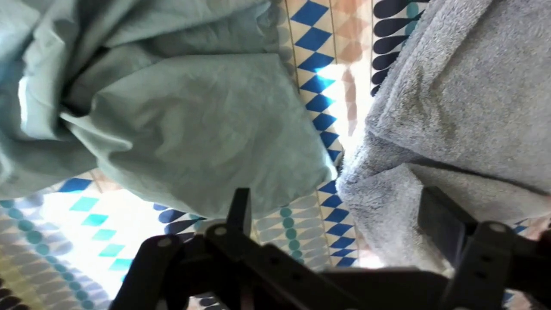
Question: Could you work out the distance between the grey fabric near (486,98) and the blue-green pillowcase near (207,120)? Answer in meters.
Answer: About 0.318 meters.

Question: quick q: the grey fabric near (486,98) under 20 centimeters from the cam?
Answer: Nope.

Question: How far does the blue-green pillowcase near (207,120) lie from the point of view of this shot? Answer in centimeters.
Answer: About 34.6 centimeters.

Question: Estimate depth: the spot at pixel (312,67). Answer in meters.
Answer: About 0.344 meters.

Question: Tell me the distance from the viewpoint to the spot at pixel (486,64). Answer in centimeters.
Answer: About 33.3 centimeters.

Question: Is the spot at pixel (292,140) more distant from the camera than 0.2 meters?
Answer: Yep.

